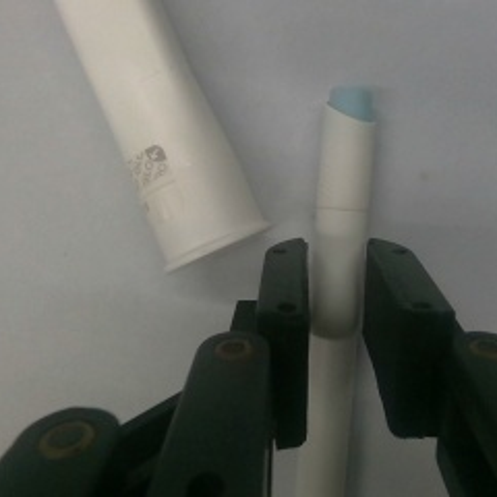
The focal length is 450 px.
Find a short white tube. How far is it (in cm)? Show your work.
Position in the image: (160, 133)
Edges: (114, 135), (204, 97)
Apparent span = √((204 - 114)² + (135 - 97)²) = 98 px
True span ≈ 2.1 cm
Distance from the camera = focal length × true span / apparent span = 450 × 2.1 / 98 = 9.6 cm
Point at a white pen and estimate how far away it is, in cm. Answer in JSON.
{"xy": [346, 164], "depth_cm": 9.6}
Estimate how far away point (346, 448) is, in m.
0.11
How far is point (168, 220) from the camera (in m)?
0.09
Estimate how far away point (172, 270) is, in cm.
9.7
